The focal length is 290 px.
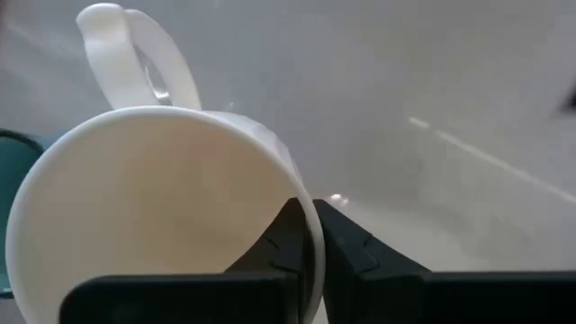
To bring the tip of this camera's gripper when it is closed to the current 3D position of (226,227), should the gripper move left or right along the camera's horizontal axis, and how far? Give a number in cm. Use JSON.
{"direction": "left", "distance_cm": 3.8}

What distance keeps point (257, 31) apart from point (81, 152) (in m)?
0.20

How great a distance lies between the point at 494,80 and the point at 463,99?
0.03 meters

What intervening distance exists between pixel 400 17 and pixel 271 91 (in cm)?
11.8

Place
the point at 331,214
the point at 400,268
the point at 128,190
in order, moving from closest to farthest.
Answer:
the point at 400,268
the point at 331,214
the point at 128,190

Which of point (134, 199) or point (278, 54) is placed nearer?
point (134, 199)

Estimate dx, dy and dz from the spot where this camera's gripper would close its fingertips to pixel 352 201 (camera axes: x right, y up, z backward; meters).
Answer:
(0.043, -0.014, -0.133)

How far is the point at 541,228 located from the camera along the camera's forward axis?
0.702 feet

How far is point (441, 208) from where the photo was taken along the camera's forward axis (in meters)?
0.23

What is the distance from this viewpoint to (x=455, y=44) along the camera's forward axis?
0.726 feet

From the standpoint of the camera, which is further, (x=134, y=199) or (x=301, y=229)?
(x=134, y=199)

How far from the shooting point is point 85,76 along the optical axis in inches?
11.63

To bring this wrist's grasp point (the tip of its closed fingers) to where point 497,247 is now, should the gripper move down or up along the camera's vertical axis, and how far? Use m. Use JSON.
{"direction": "down", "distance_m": 0.046}

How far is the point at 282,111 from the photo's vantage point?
25.3 cm

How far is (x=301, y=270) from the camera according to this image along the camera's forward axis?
0.198ft

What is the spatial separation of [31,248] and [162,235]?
1.73 inches

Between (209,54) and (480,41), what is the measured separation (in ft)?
0.72

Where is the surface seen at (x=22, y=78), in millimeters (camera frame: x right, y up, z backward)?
(-285, 90, -313)

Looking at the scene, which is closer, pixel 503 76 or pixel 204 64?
pixel 503 76

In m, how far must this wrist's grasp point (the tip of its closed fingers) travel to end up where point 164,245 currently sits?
0.07

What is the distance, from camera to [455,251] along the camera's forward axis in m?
0.23

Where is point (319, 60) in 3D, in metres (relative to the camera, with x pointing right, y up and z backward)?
(0.027, 0.085, -0.245)

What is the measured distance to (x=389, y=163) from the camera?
0.771 feet

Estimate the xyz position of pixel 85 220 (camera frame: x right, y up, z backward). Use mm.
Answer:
(-77, -23, -111)

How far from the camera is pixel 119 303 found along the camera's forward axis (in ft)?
0.11

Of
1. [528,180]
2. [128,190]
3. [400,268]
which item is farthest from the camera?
[528,180]

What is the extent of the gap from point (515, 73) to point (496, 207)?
3.95 inches
